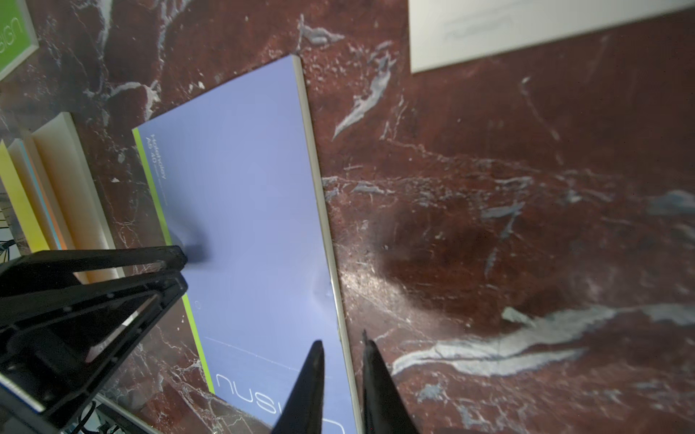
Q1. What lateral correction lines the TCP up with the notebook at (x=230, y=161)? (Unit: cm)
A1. About 6.7 cm left.

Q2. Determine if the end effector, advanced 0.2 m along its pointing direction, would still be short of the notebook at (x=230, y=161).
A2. No

